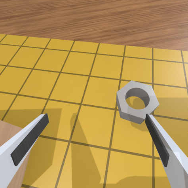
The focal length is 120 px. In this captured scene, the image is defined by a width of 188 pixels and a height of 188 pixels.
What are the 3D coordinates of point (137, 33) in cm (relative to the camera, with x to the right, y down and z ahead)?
(7.3, -10.1, 19.9)

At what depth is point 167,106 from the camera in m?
0.135

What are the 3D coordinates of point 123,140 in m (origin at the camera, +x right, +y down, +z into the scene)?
(0.030, 0.047, 0.126)

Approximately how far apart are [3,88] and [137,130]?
176 millimetres

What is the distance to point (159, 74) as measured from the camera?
15.6 centimetres

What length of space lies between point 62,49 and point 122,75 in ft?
0.347

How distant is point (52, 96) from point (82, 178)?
95mm

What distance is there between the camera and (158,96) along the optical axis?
14.3cm

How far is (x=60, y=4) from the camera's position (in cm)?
26.9

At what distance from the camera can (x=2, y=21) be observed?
258mm

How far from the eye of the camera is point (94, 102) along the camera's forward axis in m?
0.151

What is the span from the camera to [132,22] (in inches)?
8.43

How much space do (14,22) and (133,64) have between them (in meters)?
0.244

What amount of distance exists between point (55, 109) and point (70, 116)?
2.2cm

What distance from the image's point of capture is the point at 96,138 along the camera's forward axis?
0.131 meters

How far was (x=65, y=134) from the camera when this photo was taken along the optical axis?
0.451ft

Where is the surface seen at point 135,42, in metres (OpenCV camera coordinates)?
(0.066, -0.083, 0.190)
